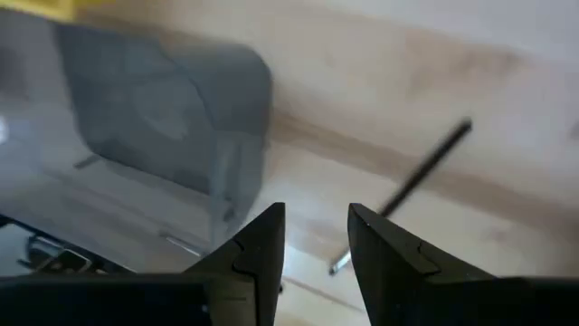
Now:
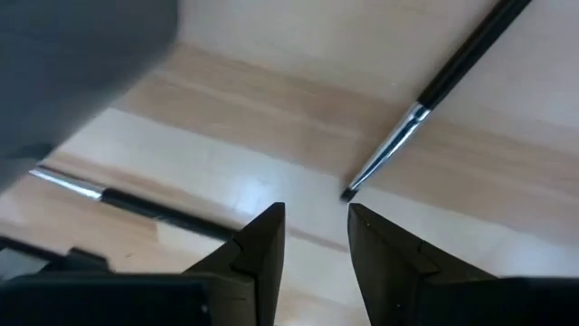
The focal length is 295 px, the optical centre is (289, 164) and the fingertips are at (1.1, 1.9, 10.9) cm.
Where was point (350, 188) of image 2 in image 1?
[333, 269]
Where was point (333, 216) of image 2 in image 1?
[326, 282]
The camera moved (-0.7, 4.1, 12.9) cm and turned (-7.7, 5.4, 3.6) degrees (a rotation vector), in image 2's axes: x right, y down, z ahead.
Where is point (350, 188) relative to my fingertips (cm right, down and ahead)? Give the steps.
Same point in image 1: (333, 269)
Lens distortion: small
Corrected for the turn = (333, 269) rotated by (7.7, -5.4, -3.6) degrees = (309, 223)
Parallax in x = 309 − 350 = -41 px
Pixels from centre = 309 − 289 = 20 px
Depth = (focal length × move right − pixels from centre × move ahead) ÷ parallax = (295 × (-0.7) − 20 × 12.9) ÷ (-41) = (-206.5 − 258) ÷ (-41) = -464.5 ÷ (-41) = 11.3 cm
Right of the camera = (x − centre x) × depth ÷ focal length = (350 − 289) × 11.3 ÷ 295 = 2.3 cm
Down from the camera = (y − centre y) × depth ÷ focal length = (188 − 164) × 11.3 ÷ 295 = 0.9 cm
Offset = (right, down, depth) − fingertips = (2.3, 0.9, 11.3) − (1.1, 1.9, 10.9) = (1.2, -1.0, 0.4) cm
Between the fingers? maybe
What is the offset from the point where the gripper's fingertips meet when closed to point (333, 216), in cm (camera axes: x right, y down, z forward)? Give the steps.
Same point in image 1: (326, 282)
Lens distortion: small
Corrected for the turn = (326, 282) rotated by (7.7, -5.4, -3.6) degrees = (303, 236)
Parallax in x = 303 − 333 = -30 px
Pixels from centre = 303 − 289 = 14 px
Depth = (focal length × move right − pixels from centre × move ahead) ÷ parallax = (295 × (-0.7) − 14 × 12.9) ÷ (-30) = (-206.5 − 180.6) ÷ (-30) = -387.1 ÷ (-30) = 12.9 cm
Right of the camera = (x − centre x) × depth ÷ focal length = (333 − 289) × 12.9 ÷ 295 = 1.9 cm
Down from the camera = (y − centre y) × depth ÷ focal length = (216 − 164) × 12.9 ÷ 295 = 2.3 cm
Offset = (right, down, depth) − fingertips = (1.9, 2.3, 12.9) − (1.1, 1.9, 10.9) = (0.8, 0.4, 2.0) cm
Between the fingers? no
